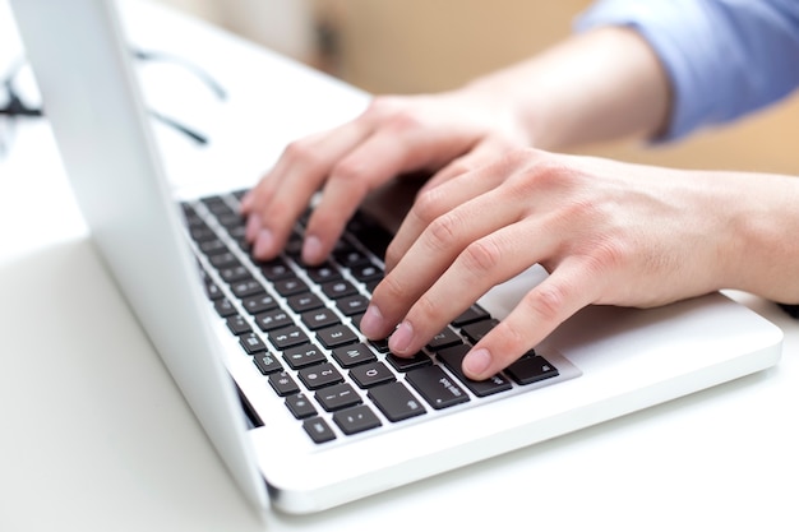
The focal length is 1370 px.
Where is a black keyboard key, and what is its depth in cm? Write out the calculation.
Pixel: (472, 385)
Opposite edges: (439, 351), (506, 391)
Apparent span = sqrt((506 - 439)^2 + (391 - 351)^2) = 78 px
Actual span ≈ 3.3 cm
Depth = focal length * actual span / apparent span = 1370 * 3.3 / 78 = 58.0 cm
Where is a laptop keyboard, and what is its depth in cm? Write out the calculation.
Pixel: (329, 332)
Opposite edges: (186, 225), (495, 396)
Apparent span = sqrt((495 - 186)^2 + (396 - 225)^2) = 353 px
Actual span ≈ 16.1 cm
Depth = focal length * actual span / apparent span = 1370 * 16.1 / 353 = 62.5 cm
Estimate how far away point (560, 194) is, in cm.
63.9
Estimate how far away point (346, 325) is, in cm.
63.9
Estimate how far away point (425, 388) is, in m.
0.575
